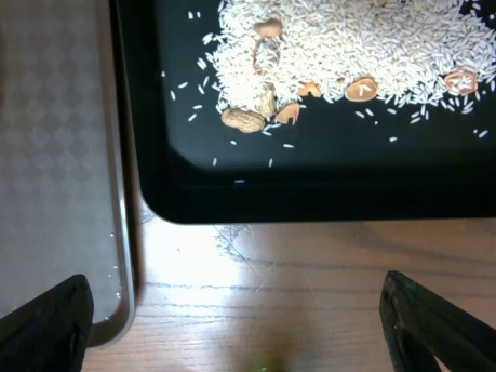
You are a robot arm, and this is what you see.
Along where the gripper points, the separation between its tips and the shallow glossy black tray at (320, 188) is 141 mm.
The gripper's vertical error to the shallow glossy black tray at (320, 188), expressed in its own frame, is 36 mm down.
